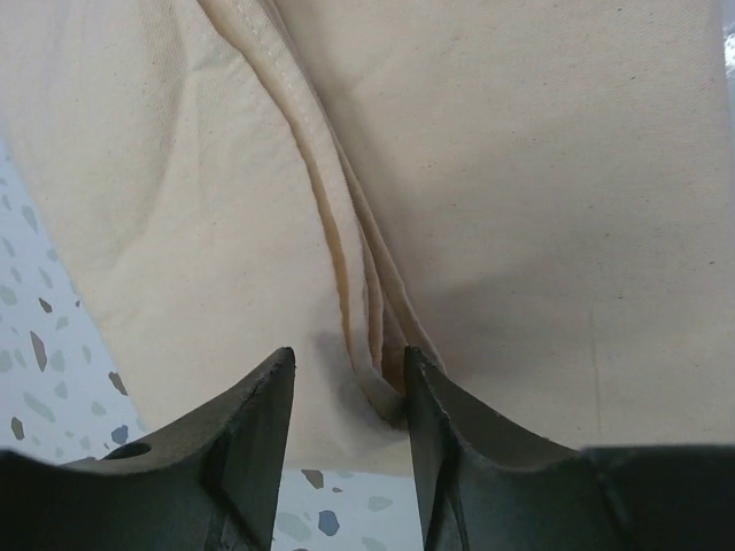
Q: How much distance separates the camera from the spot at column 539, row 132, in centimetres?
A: 13 centimetres
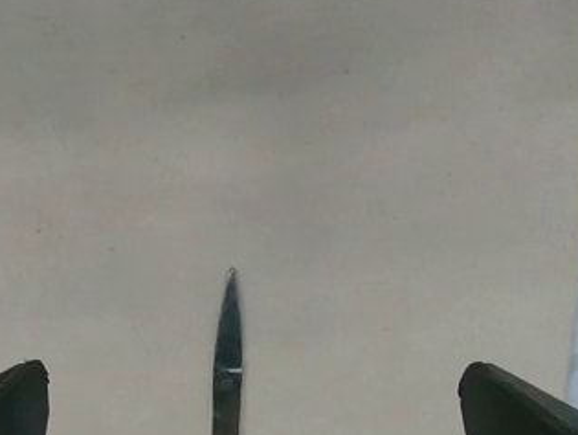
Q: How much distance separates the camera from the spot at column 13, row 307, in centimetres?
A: 23 centimetres
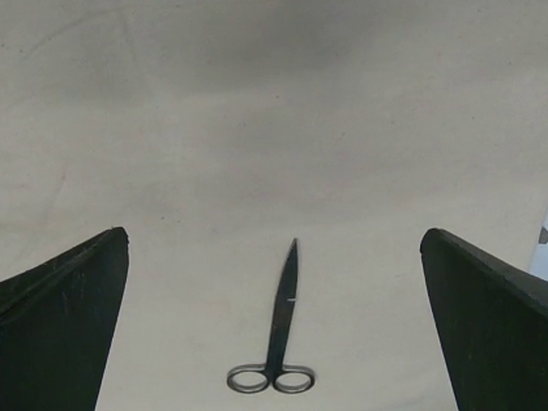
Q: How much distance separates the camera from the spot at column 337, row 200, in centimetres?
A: 22 centimetres
